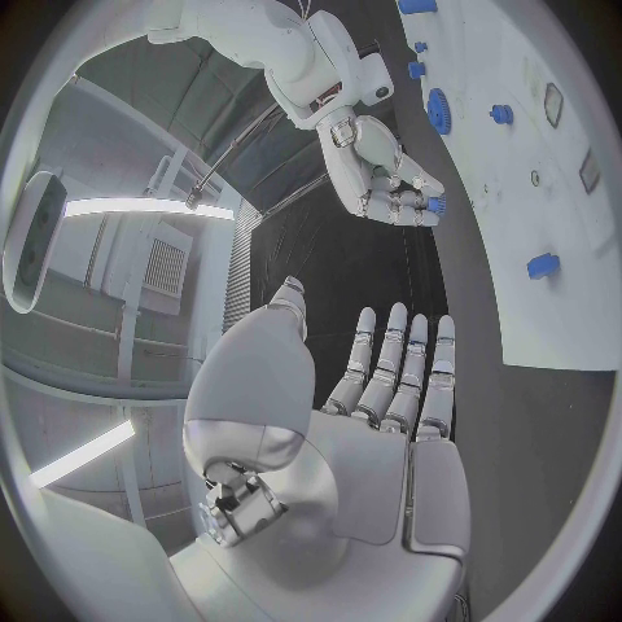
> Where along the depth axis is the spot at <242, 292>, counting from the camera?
150.3 cm
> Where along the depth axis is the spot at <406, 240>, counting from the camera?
67.2 cm
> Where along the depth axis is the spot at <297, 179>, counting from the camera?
116.2 cm
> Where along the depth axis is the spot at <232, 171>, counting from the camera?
108.2 cm
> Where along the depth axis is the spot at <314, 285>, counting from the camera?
97.8 cm
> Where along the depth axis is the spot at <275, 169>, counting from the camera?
109.5 cm
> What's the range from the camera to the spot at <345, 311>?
84.4 cm
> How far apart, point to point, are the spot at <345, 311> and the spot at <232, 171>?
115.1 cm
